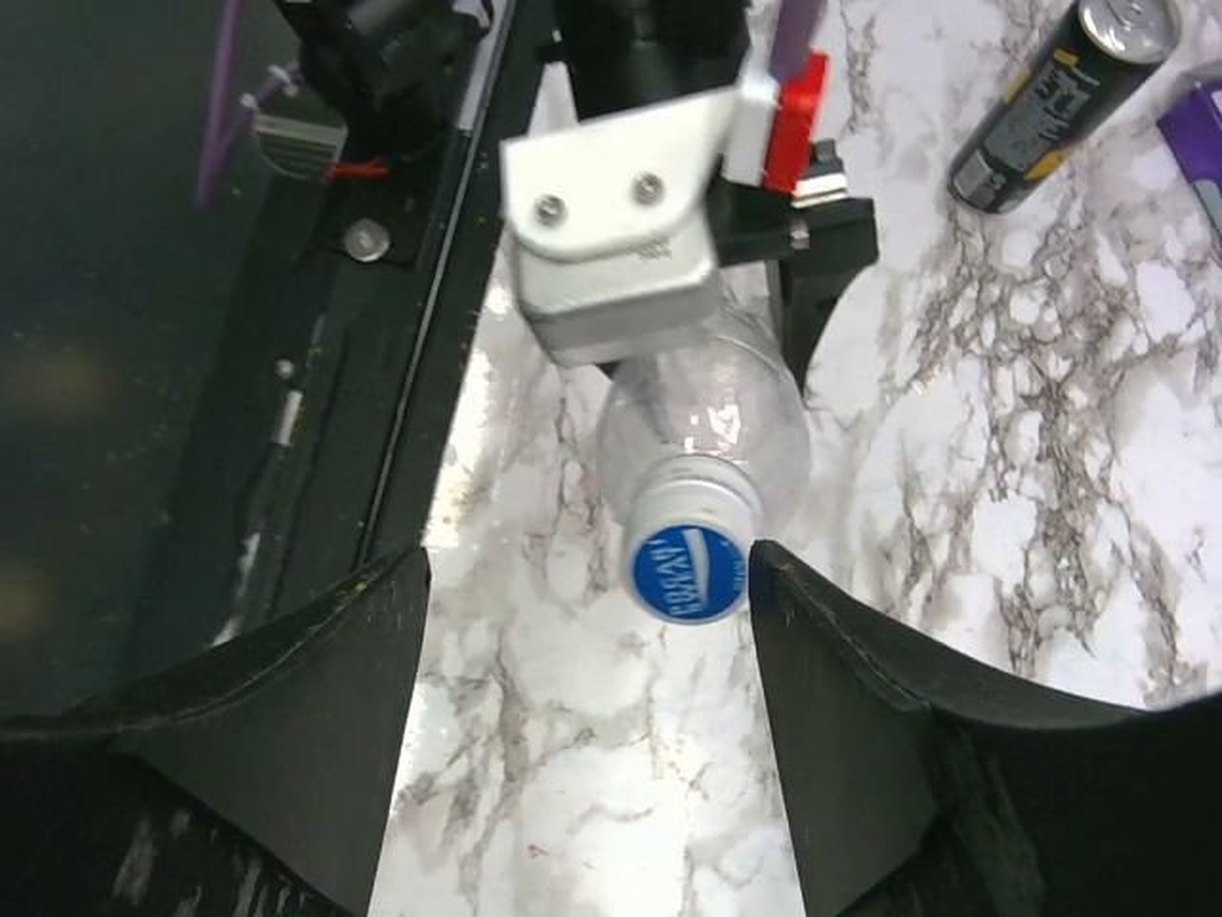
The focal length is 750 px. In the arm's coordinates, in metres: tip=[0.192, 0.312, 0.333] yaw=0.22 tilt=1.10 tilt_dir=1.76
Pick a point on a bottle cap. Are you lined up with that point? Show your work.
Bottle cap: at (694, 524)
Going straight down, the gripper lands at: (583, 612)
Offset right in the picture ≈ 0.022 m
Offset up in the picture ≈ 0.007 m
Picture right, in the arm's axes = (cos(yaw), sin(yaw)) = (cos(0.22), sin(0.22)) = (0.976, 0.218)
Picture up, in the arm's axes = (-sin(yaw), cos(yaw)) = (-0.218, 0.976)
Move = offset right × picture right + offset up × picture up = 0.022 × (0.976, 0.218) + 0.007 × (-0.218, 0.976) = (0.020, 0.012) m
Goal = tip + move = (0.192, 0.312) + (0.020, 0.012) = (0.212, 0.324) m
Distance to move = √(0.020² + 0.012²) = 0.023 m
Lined up (within 0.02 m)? 0.023 ≥ 0.02, so no
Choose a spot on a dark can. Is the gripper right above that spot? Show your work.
Dark can: at (1104, 46)
Going straight down, the gripper lands at: (583, 612)
Offset right in the picture ≈ 0.266 m
Offset up in the picture ≈ 0.274 m
Picture right, in the arm's axes = (cos(yaw), sin(yaw)) = (cos(0.22), sin(0.22)) = (0.976, 0.218)
Picture up, in the arm's axes = (-sin(yaw), cos(yaw)) = (-0.218, 0.976)
Move = offset right × picture right + offset up × picture up = 0.266 × (0.976, 0.218) + 0.274 × (-0.218, 0.976) = (0.200, 0.325) m
Goal = tip + move = (0.192, 0.312) + (0.200, 0.325) = (0.392, 0.637) m
Distance to move = √(0.200² + 0.325²) = 0.382 m
Lined up (within 0.02 m)? 0.382 ≥ 0.02, so no
